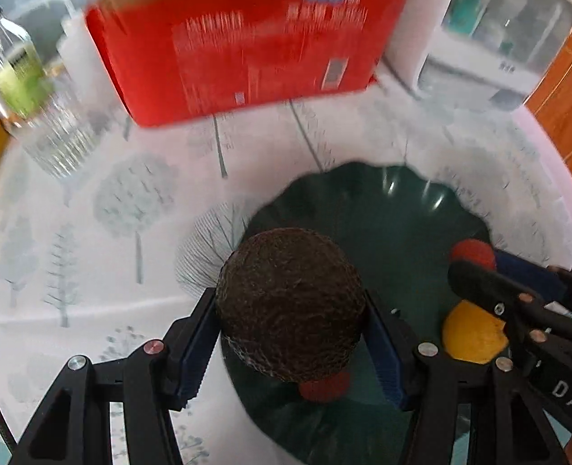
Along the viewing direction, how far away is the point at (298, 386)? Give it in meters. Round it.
Around 0.15 m.
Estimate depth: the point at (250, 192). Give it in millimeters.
Around 229 mm.
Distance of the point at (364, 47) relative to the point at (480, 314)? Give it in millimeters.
Around 256 mm.
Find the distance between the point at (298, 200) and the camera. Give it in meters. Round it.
Around 0.20 m.
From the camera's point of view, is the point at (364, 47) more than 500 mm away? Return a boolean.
False
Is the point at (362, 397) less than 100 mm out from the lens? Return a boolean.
False
